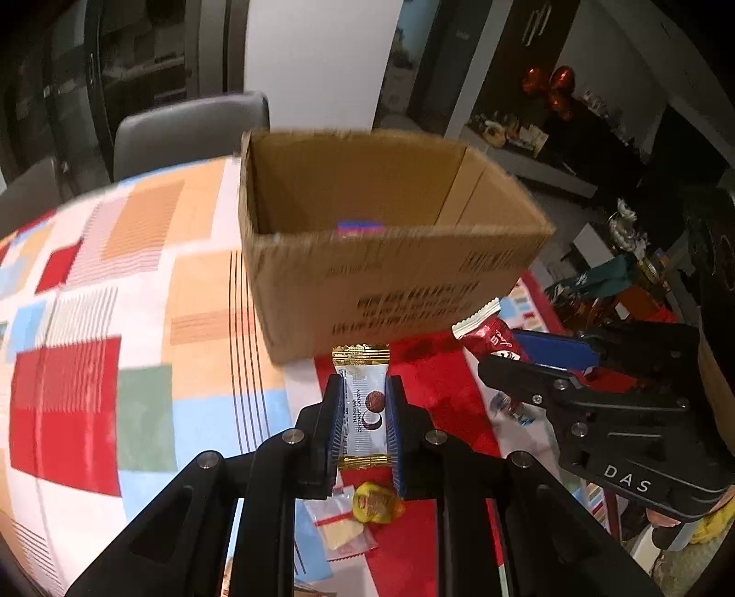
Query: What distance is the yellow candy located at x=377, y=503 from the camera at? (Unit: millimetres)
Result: It's roughly 185 millimetres from the lens.
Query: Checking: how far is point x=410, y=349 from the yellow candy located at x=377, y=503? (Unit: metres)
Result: ~0.154 metres
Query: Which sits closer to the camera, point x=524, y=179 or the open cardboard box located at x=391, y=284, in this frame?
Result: It's the open cardboard box located at x=391, y=284.
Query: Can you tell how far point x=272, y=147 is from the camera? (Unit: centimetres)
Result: Roughly 20.7 centimetres from the viewpoint.
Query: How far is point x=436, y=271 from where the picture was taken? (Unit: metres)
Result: About 0.184 metres.
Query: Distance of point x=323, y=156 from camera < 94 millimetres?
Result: nope
